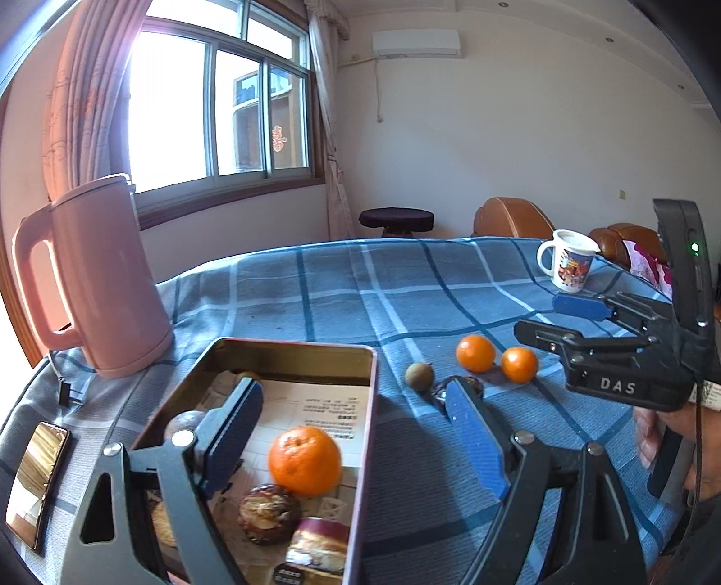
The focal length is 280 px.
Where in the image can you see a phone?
(34, 477)

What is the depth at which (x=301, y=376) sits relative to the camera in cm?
24.9

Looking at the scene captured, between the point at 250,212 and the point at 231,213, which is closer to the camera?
the point at 231,213

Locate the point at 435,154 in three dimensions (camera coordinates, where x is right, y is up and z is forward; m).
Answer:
(0.730, 1.354, 2.075)

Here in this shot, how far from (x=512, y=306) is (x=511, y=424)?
22.4 centimetres

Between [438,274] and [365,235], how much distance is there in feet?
7.05

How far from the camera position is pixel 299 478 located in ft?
0.43

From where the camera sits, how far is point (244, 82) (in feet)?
3.93

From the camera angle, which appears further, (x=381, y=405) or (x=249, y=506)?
(x=381, y=405)

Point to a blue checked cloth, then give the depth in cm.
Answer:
(361, 288), 38.9 cm

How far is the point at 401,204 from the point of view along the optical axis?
238.0 centimetres

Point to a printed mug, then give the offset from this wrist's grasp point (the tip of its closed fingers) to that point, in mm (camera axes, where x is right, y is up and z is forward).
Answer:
(569,261), offset (387, 118, 246)

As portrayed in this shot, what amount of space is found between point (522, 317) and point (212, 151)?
1.48 m

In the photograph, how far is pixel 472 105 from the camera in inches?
68.59

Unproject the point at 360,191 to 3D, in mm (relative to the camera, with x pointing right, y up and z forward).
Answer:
(74, 1093, 2435)

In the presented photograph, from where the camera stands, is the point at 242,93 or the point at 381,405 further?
the point at 242,93

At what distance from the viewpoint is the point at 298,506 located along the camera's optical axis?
124 mm

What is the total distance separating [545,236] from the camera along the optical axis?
1078 millimetres

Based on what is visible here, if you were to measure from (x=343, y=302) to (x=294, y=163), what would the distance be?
6.751 ft

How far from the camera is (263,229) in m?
1.59

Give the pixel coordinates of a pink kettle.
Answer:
(95, 279)

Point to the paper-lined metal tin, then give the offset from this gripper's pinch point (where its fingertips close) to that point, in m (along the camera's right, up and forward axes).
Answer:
[367, 432], offset (0.009, -0.035, 0.012)

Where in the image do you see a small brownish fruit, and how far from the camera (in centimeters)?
[419,376], 22.5 centimeters
